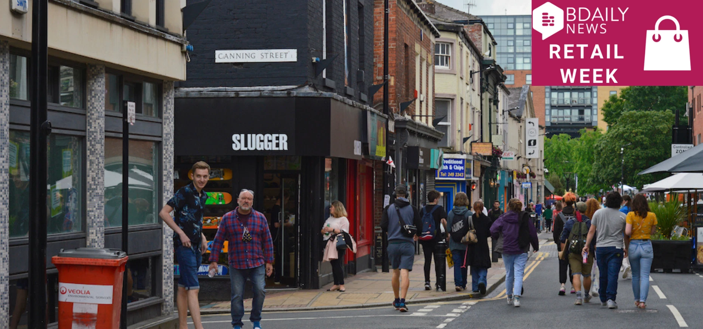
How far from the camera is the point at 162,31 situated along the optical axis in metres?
11.8

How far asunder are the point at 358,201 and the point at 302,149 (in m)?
5.40

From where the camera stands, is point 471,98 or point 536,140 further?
point 536,140

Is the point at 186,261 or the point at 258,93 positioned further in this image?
the point at 258,93

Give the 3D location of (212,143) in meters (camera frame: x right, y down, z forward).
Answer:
(-2.50, -0.38, 16.22)

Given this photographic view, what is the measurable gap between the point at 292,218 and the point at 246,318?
13.0ft

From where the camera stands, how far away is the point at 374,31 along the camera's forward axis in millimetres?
22938

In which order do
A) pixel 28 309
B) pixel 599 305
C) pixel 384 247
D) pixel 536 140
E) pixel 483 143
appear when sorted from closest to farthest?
pixel 28 309
pixel 599 305
pixel 384 247
pixel 483 143
pixel 536 140

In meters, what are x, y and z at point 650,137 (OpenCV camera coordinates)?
(23.52, -2.16, 71.00)

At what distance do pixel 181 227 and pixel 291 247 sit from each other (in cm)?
731

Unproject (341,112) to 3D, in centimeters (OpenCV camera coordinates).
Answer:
(-20, -100, 1728)

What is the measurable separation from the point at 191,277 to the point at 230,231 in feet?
2.37

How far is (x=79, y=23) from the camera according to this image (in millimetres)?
9867

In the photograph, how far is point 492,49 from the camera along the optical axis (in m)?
55.6

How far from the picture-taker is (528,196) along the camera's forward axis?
2995 inches

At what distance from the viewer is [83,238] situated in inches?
406

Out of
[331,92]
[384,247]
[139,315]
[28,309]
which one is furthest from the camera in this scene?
[384,247]

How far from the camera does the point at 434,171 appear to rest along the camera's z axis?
1273 inches

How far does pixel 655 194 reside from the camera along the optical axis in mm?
50094

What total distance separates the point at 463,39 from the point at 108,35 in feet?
105

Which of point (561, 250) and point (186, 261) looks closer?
point (186, 261)

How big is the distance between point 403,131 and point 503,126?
35.0 m

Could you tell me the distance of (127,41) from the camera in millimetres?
10883
